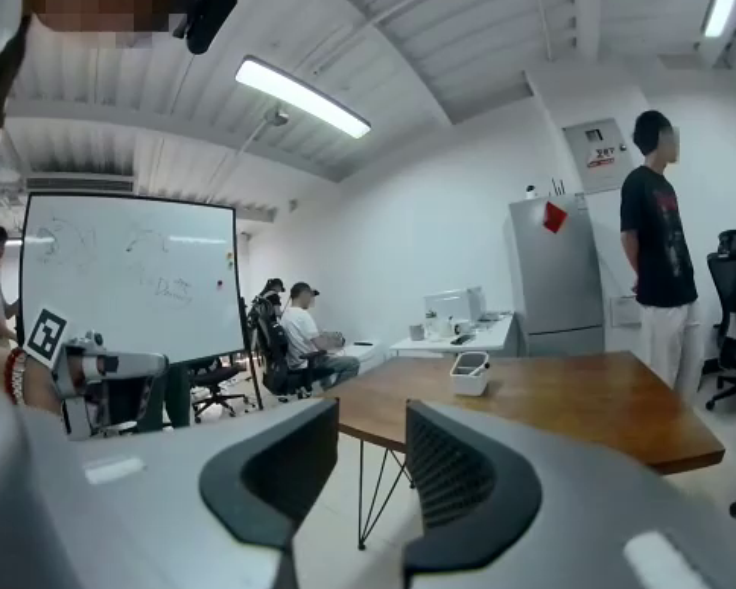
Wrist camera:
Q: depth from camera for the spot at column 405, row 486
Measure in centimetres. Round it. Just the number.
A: 108
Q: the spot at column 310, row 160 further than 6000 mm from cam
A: nope
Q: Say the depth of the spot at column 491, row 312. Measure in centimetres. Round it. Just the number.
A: 178
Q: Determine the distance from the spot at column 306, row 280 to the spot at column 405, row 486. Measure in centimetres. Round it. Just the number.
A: 314
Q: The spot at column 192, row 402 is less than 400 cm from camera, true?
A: yep
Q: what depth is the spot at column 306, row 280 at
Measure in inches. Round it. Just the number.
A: 144
